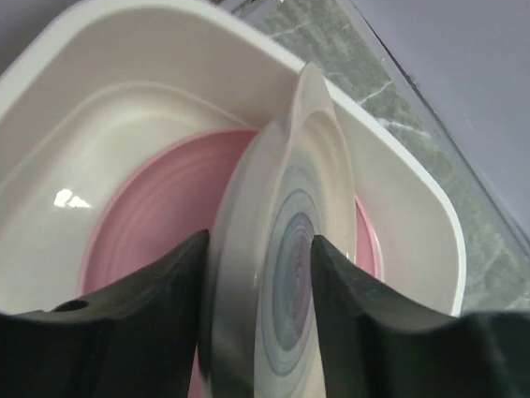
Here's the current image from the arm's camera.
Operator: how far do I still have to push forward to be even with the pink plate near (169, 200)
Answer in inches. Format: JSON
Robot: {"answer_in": 2.2}
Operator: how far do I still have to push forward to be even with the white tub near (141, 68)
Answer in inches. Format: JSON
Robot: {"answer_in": 3.9}
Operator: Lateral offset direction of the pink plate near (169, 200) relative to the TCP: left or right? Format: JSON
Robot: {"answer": "left"}
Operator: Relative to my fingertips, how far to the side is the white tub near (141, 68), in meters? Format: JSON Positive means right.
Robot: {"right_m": -0.068}
